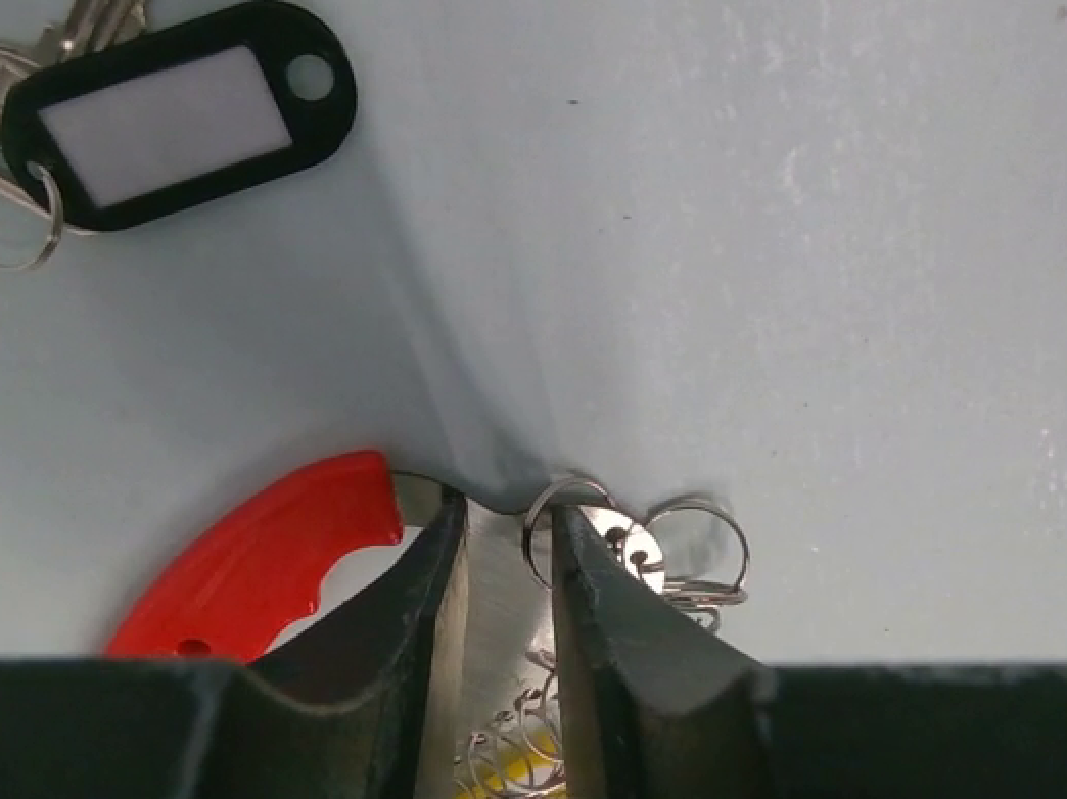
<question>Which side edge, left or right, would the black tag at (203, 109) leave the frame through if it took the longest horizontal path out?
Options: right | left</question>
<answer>right</answer>
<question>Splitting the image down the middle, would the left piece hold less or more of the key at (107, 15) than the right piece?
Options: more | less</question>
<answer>more</answer>
